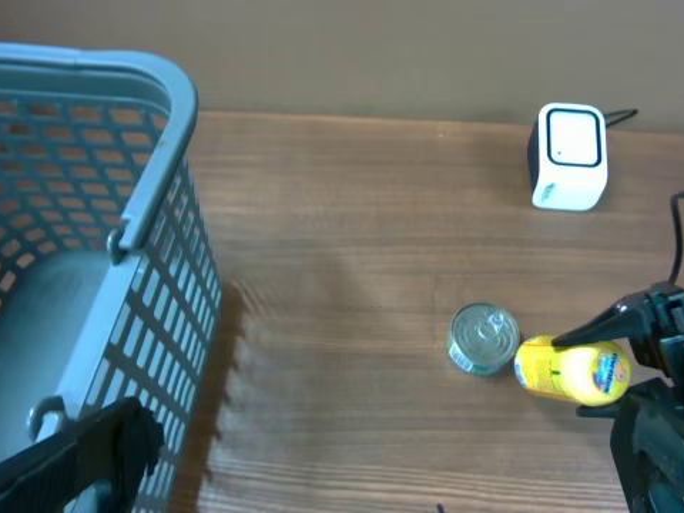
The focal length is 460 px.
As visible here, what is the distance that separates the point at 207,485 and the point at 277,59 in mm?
549

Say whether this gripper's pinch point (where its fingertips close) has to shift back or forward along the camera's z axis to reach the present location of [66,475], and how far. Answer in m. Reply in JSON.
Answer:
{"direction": "back", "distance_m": 0.019}

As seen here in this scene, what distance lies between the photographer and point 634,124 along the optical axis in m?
0.693

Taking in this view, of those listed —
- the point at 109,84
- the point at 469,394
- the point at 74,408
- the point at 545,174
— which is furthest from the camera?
the point at 545,174

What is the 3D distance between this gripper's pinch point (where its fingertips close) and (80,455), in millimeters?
53

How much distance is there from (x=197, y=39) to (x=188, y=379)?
0.472 metres

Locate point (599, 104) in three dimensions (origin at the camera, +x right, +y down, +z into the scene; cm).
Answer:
(39.4, -23.3, 67.3)

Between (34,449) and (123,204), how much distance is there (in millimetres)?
455

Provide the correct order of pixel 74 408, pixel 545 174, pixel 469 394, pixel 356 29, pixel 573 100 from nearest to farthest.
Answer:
1. pixel 74 408
2. pixel 469 394
3. pixel 545 174
4. pixel 356 29
5. pixel 573 100

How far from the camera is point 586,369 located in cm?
35.1

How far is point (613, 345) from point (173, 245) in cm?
35.4

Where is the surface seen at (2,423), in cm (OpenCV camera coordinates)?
(-32.5, 16.1, 47.0)

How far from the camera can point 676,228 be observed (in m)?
0.562

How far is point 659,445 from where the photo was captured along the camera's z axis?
74mm

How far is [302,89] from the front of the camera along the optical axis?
70.8 centimetres

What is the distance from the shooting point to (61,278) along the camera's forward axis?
1.820ft

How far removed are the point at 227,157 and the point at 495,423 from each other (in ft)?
1.656

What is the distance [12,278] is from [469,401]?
51.4 centimetres

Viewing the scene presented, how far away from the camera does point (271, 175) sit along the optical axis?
66.5 cm

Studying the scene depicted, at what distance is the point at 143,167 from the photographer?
1.441 feet

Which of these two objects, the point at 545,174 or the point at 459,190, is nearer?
the point at 545,174

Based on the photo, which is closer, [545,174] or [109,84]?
[109,84]

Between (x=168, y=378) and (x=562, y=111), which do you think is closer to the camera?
(x=168, y=378)

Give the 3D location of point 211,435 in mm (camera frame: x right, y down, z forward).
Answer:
(-132, 182, 482)

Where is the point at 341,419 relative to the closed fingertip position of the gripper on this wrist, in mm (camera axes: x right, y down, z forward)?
(-7, 136, 387)

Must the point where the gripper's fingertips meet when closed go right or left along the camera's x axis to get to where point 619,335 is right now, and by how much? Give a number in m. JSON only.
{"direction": "right", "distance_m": 0.198}

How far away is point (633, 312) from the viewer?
0.318 meters
